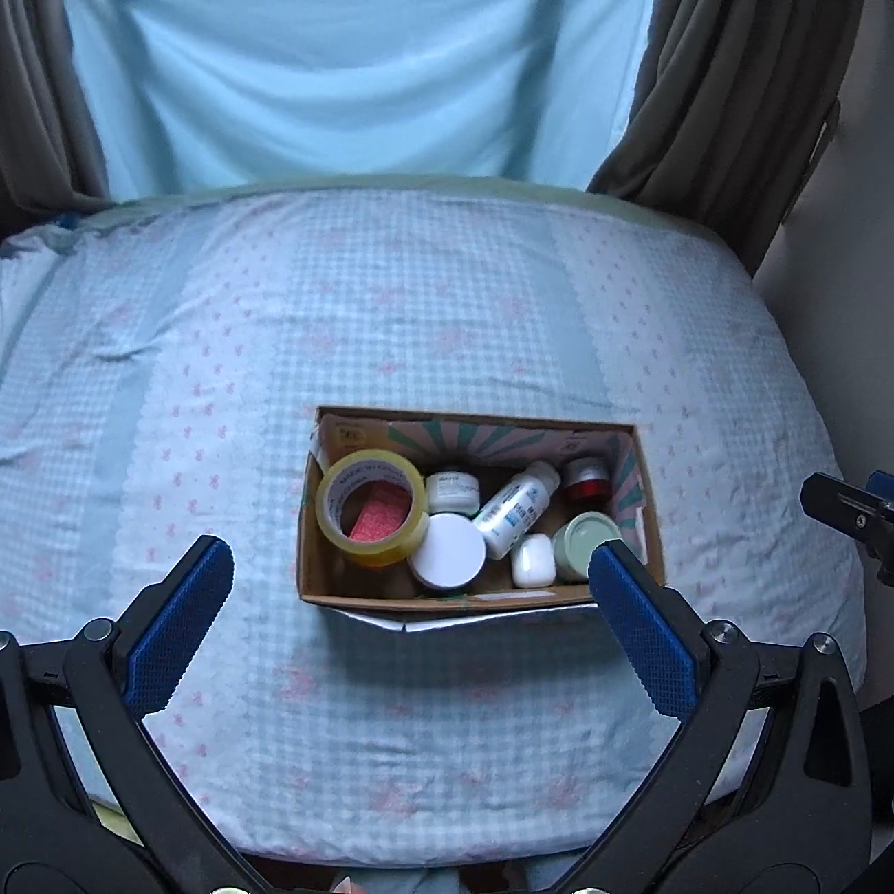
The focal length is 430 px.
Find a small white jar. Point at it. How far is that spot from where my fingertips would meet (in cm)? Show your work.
Where the fingertips would meet: at (413, 532), depth ≈ 13.1 cm
Small white jar: at (452, 489), depth ≈ 38.0 cm
Forward = object depth - fingertip depth = 38.0 - 13.1 = 24.9 cm
Right of the fingertips ≈ 3.5 cm
Down from the fingertips ≈ 2.7 cm
Total distance = √(forward² + right² + down²) = √(24.9² + 3.5² + 2.7²) = 25.3 cm
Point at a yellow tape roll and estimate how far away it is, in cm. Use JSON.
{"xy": [369, 507], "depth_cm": 37.8}
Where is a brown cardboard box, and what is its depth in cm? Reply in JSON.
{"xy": [307, 564], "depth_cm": 31.0}
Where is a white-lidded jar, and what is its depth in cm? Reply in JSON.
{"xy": [447, 550], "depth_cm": 35.3}
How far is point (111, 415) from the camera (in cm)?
44.9
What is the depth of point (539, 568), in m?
0.366
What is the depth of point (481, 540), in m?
0.359
